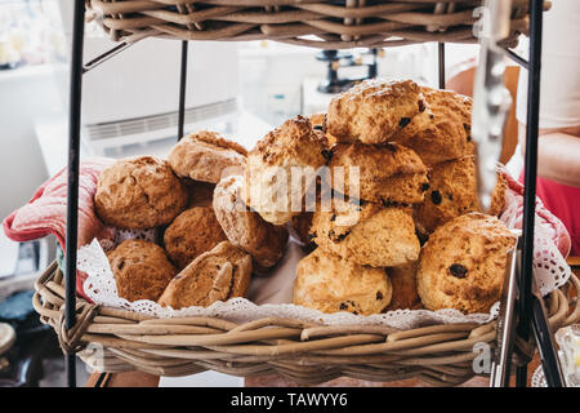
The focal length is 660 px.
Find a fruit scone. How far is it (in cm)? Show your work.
Location: (464, 263)
Edge pixels: (432, 309), (496, 218)
Size in the image = sqrt((496 - 432)^2 + (309 - 218)^2) = 111 px
True size: about 8.1 cm
Depth = focal length * true size / size in the image = 660 * 8.1 / 111 = 48.2 cm
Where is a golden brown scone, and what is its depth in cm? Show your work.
Location: (284, 169)
Edge pixels: (262, 217), (307, 119)
Size in the image = sqrt((307 - 262)^2 + (217 - 119)^2) = 108 px
True size: about 7.9 cm
Depth = focal length * true size / size in the image = 660 * 7.9 / 108 = 48.3 cm
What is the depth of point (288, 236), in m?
0.580
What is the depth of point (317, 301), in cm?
49.5
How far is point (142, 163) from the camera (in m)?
0.616
